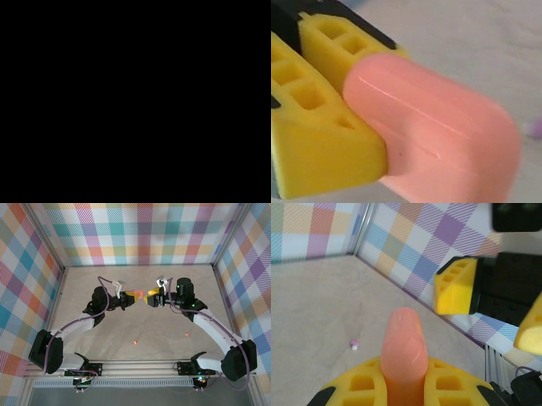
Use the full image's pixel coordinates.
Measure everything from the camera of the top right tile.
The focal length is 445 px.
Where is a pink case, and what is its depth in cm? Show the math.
Pixel: (437, 142)
Edges: (346, 101), (511, 183)
Size in the image = √((511 − 346)² + (183 − 101)²) = 184 px
Actual size ≈ 5.5 cm
Distance = focal length × actual size ÷ size in the image = 445 × 5.5 ÷ 184 = 13.3 cm
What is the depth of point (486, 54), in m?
0.520
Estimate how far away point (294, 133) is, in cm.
13.2
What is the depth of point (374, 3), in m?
0.714
